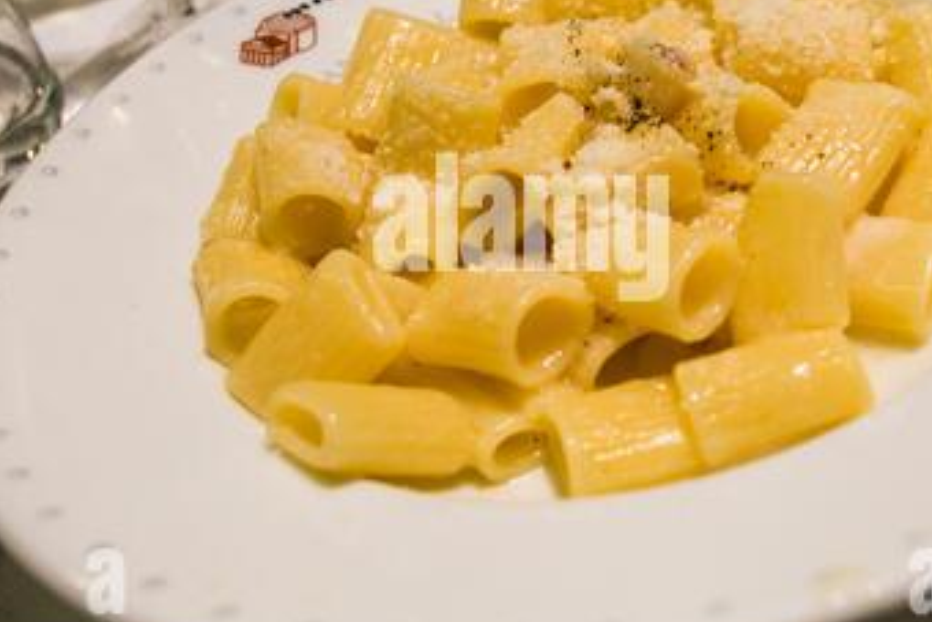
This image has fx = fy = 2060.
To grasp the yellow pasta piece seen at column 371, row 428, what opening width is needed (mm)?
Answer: 17 mm
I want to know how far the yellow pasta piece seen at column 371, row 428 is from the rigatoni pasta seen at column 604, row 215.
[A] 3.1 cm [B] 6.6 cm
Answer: B
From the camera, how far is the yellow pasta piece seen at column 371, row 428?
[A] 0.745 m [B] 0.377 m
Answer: B
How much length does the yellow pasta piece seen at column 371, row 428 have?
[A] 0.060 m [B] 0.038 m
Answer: B
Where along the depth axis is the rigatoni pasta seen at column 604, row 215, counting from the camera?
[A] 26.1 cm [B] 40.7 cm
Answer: B
